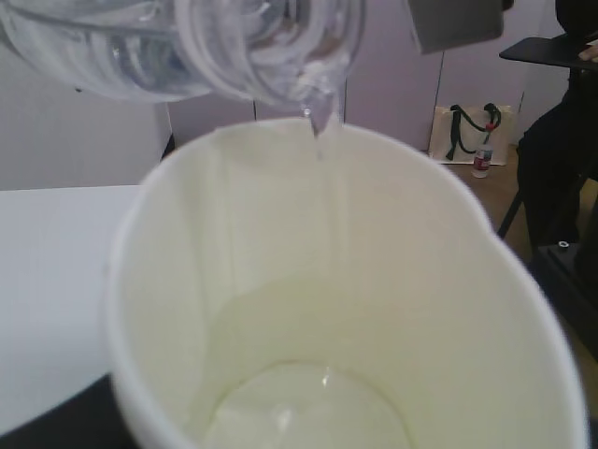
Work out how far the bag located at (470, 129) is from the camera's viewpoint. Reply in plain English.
2.00 metres.
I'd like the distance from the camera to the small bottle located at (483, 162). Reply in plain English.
Roughly 1.95 metres.
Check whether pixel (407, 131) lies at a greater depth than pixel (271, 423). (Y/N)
Y
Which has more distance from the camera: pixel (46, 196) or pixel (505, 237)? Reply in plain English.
Pixel (505, 237) is further.
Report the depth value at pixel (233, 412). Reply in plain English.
I'd say 0.21 metres.
